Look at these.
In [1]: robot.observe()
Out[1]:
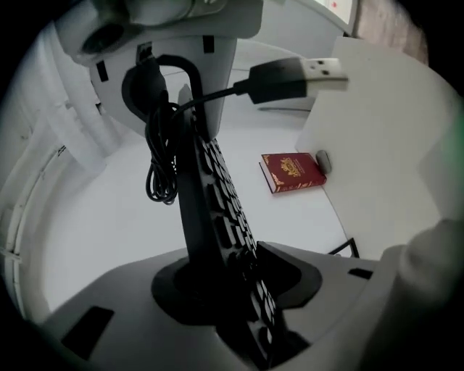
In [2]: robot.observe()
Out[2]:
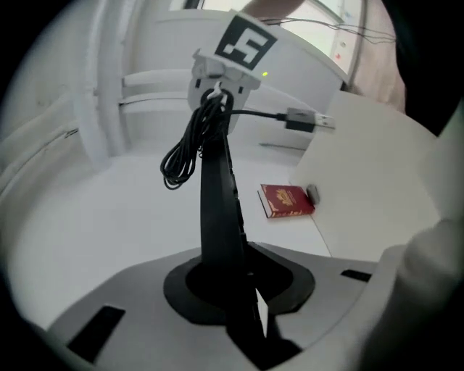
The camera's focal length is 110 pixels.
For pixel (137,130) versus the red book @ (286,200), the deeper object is pixel (137,130).
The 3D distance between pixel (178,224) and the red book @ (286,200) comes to 49.2 centimeters.
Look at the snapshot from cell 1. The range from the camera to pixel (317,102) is 34.4 centimeters.
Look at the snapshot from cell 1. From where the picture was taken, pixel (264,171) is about 44.3 centimeters away.
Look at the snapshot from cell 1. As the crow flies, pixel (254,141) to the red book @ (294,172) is 30.2 centimeters.
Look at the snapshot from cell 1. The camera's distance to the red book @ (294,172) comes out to 39.9 centimeters.
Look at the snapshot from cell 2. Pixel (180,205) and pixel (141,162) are 44.9 centimeters apart.
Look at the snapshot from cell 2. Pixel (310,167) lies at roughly 52.7 centimeters from the camera.
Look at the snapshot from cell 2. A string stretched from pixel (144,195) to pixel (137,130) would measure 75.2 centimeters.
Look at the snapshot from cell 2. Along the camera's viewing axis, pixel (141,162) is 56.9 centimeters out.
